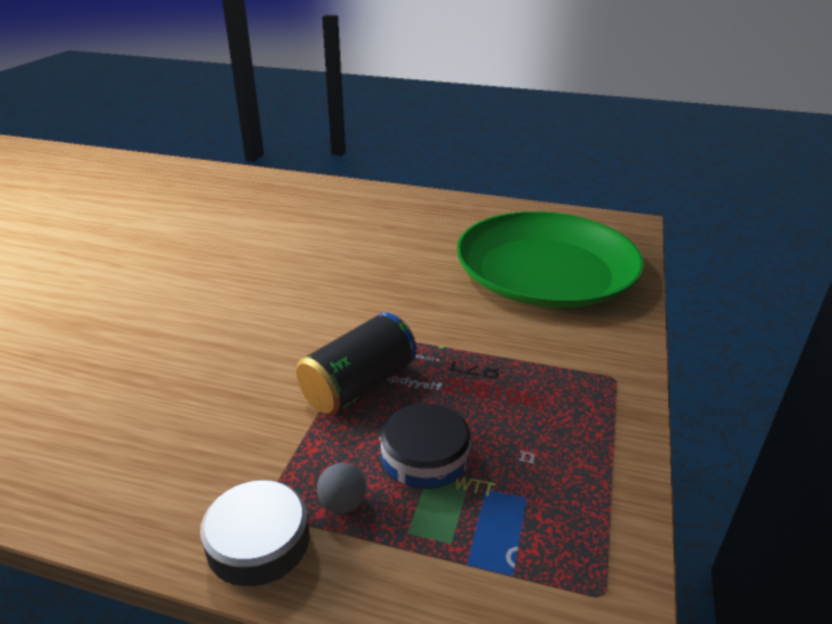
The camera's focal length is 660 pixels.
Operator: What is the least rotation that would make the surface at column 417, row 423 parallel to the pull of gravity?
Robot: 90 degrees.
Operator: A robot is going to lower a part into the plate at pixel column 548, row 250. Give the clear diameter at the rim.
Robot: 25 cm.
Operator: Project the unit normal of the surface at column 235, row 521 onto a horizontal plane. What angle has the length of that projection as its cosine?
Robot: 90 degrees.
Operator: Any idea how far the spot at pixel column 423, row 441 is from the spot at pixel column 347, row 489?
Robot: 9 cm.
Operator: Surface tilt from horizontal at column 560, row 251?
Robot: 0 degrees.
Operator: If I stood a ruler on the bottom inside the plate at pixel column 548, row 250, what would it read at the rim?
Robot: 3 cm.
